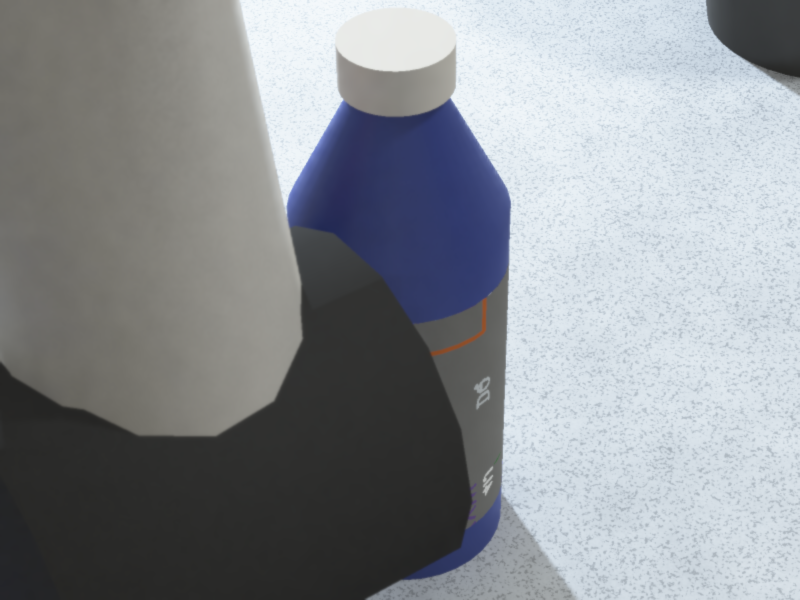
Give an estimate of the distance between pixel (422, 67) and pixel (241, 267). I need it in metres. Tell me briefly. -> The segment joining pixel (422, 67) and pixel (241, 267) has a length of 0.171m.
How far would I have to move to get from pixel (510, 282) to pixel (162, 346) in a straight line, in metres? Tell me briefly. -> The segment joining pixel (510, 282) and pixel (162, 346) has a length of 0.371m.
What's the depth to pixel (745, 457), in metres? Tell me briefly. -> The range from the camera to pixel (745, 457) is 0.547m.
